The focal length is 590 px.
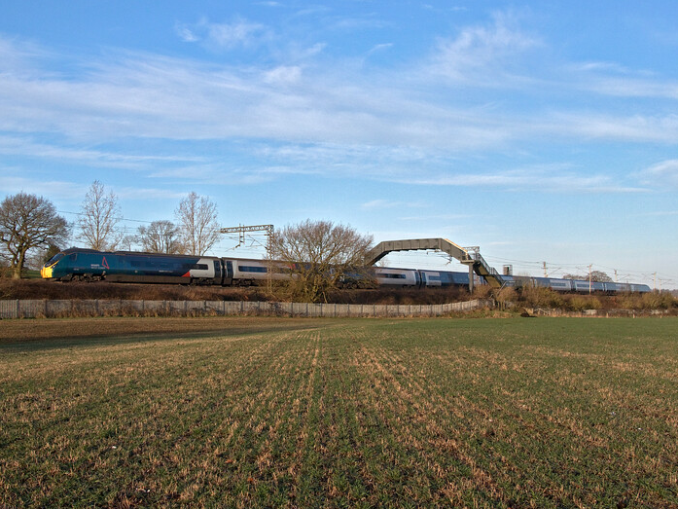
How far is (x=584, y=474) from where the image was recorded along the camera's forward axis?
652 cm

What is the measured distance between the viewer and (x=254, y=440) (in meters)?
7.67

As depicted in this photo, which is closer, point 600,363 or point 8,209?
point 600,363

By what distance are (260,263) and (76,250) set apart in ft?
57.8

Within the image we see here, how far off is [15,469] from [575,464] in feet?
20.6

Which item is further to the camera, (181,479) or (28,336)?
(28,336)

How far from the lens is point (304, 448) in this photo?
7.32m

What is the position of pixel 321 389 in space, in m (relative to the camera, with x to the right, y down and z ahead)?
(-0.36, 2.74, 11.85)

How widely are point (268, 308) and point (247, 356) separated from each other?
3739 centimetres

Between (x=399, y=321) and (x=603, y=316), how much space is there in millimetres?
25944

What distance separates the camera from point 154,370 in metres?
14.3

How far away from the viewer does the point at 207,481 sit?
602 cm

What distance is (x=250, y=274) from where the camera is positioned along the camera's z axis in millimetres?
58354

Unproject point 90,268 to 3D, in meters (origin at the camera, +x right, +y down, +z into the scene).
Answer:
(-20.62, 1.15, 48.20)

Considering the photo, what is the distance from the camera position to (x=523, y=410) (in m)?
10.0

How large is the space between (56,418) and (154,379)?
414 centimetres

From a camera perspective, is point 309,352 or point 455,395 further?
point 309,352

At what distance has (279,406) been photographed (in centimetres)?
999

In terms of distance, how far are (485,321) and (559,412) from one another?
38.3 m

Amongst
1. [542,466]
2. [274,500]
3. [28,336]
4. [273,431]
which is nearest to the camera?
[274,500]

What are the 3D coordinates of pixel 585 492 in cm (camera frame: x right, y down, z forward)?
(245, 237, 591)

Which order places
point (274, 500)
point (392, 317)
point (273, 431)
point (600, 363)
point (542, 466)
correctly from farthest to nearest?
point (392, 317) → point (600, 363) → point (273, 431) → point (542, 466) → point (274, 500)

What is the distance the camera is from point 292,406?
10.0 m
